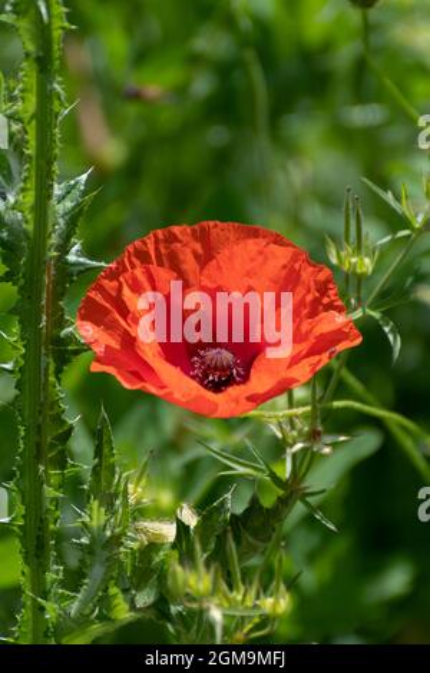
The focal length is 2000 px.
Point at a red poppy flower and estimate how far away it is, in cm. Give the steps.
Pixel: (212, 274)
Edges: (78, 317), (344, 317)
Size in the image = 344 - 78 = 266 px
True size ≈ 6.5 cm
Depth = focal length · true size / size in the image = 2000 · 6.5 / 266 = 48.9 cm
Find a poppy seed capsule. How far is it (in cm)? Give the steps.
Pixel: (217, 368)
Edges: (191, 361), (247, 377)
Size in the image = √((247 - 191)² + (377 - 361)²) = 58 px
True size ≈ 1.5 cm
Depth = focal length · true size / size in the image = 2000 · 1.5 / 58 = 51.7 cm
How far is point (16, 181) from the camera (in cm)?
48.0
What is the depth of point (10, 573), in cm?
59.9
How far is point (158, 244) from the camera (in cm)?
49.3
